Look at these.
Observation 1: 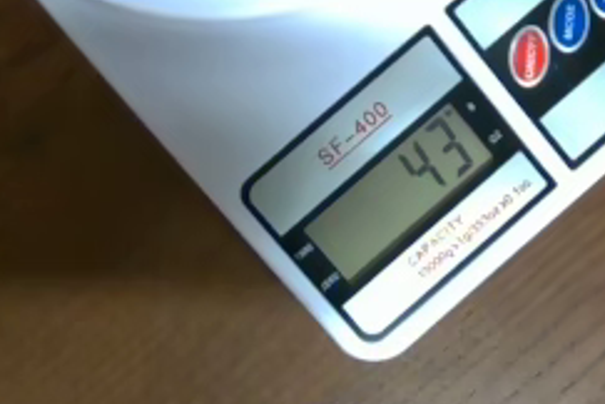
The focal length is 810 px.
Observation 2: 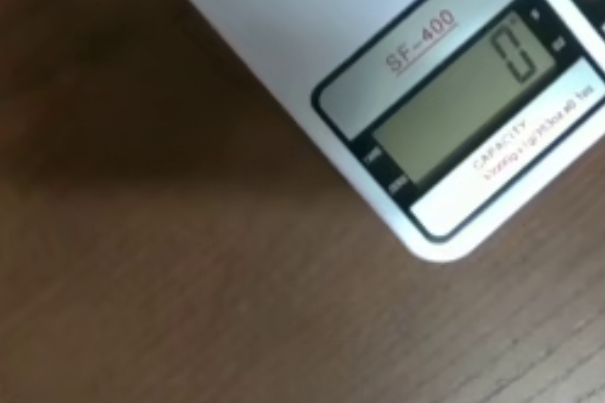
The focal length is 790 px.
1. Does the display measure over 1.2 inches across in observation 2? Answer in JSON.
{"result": false}
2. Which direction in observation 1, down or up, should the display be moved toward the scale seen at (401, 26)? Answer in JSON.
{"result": "up"}
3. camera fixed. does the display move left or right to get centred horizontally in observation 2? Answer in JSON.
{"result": "left"}
